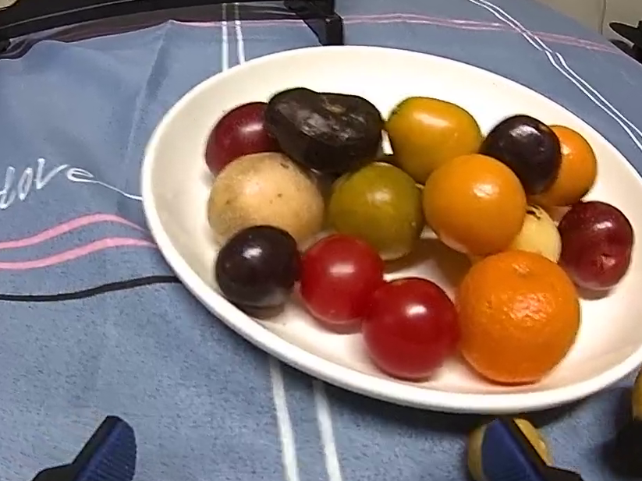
In this picture, how far from the camera is the white plate? (Unit: cm) Don't use digits. Seventeen centimetres
In this picture, how far from the camera is the dark wrinkled fruit at (330, 133)? (Unit: cm) Don't use digits. Seventeen centimetres
What gripper opening do I need for the dark wrinkled fruit at (330, 133)? (Unit: cm) Don't use digits. Four centimetres
